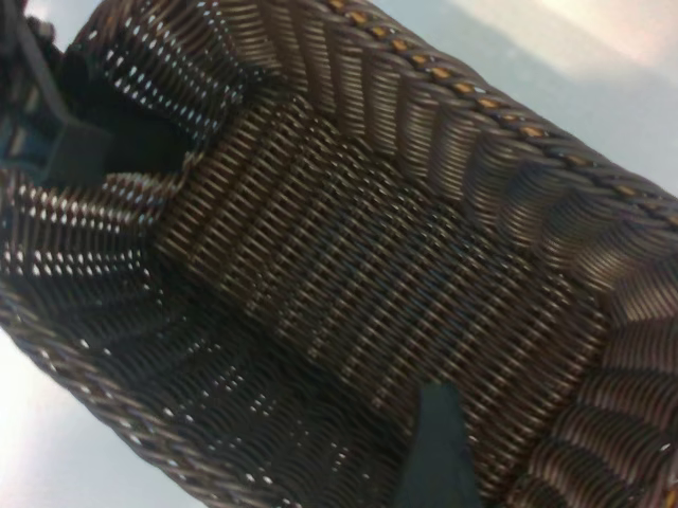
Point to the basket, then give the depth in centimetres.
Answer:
<371, 265>, 28 centimetres
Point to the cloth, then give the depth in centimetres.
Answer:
cloth not found
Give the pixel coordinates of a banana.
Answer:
no banana visible
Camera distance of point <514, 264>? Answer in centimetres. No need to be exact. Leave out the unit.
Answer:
27
